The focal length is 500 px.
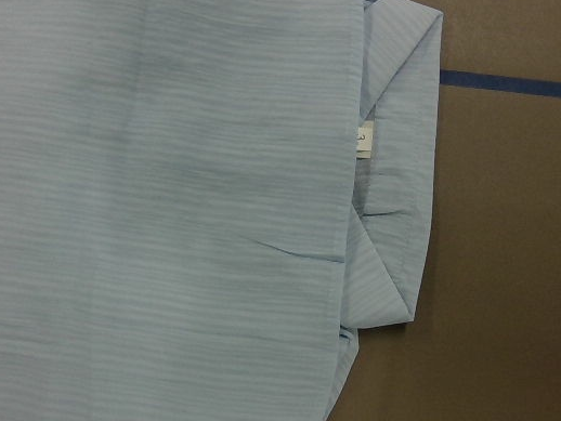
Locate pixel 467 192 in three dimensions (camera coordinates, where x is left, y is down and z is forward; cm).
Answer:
(-11.9, -1.2, 31.3)

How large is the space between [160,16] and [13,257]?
0.603 feet

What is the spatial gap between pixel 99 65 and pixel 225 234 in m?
0.141

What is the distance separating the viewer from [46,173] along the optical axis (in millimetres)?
334

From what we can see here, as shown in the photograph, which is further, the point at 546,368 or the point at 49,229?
the point at 49,229

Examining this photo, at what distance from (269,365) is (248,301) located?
0.041 metres

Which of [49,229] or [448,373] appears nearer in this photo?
[448,373]

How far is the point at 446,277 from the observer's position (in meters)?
0.308

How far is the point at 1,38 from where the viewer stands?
0.346 metres

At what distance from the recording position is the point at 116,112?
33.2 centimetres

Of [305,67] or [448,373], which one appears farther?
[305,67]

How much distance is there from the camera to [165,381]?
1.031 ft

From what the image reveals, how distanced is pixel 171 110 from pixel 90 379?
0.177 metres

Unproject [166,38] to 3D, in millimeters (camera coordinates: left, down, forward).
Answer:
(75, -113, 333)

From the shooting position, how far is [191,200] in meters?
0.323

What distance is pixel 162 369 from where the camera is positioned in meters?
0.315

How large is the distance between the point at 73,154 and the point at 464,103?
0.257 m

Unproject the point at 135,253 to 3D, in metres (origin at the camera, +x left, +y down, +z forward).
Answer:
(0.092, 0.028, 0.323)

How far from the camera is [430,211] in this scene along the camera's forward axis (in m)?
0.311

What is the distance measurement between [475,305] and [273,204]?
14.1 cm

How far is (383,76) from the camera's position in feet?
1.056
